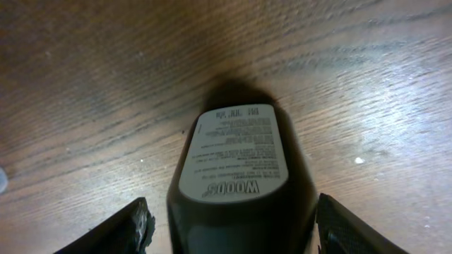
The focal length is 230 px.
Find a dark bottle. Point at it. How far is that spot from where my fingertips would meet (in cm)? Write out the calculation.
Where the fingertips would meet: at (223, 210), depth ~ 9.5 cm
Dark bottle: at (242, 197), depth ~ 6.9 cm
Ahead = object depth - fingertip depth = 6.9 - 9.5 = -2.6 cm
Right of the fingertips ~ 0.6 cm
Down from the fingertips ~ -1.3 cm
Straight-line distance = sqrt(ahead**2 + right**2 + down**2) = sqrt((-2.6)**2 + 0.6**2 + (-1.3)**2) = 3.0 cm
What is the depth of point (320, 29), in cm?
9.7
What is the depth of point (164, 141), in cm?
13.6
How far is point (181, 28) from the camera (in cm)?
10.1
